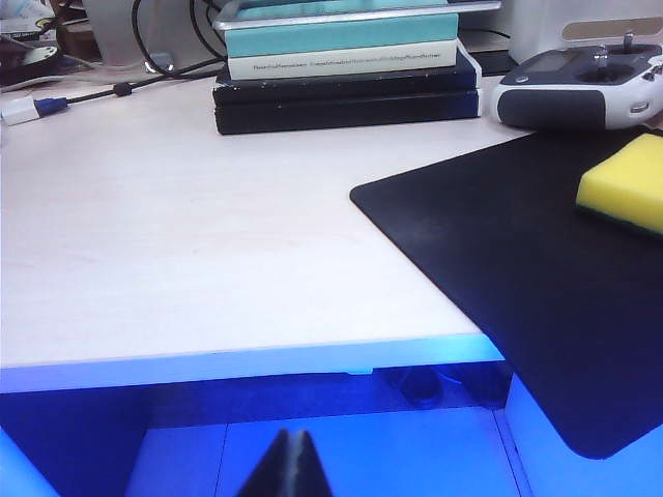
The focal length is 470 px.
Let me know the depth of the spot at 527,56. A rough figure will do.

60 cm.

From the camera, how far is the spot at 392,241? A rough figure will do.

34 cm.

Taking the spot at 502,224 as the reference, how far behind it is the spot at 469,136 in depth? A rough figure will do.

12 cm.

dist the spot at 160,146 to the spot at 392,241? A rough figure will do.

30 cm.

Find the distance between the spot at 128,221 and the camera. A rough figure will do.

39 cm.

Let me know the depth of the spot at 160,146. A rough figure will do.

50 cm.

I'd like the distance from the camera to the spot at 450,282. A rough figure will do.

30 cm.

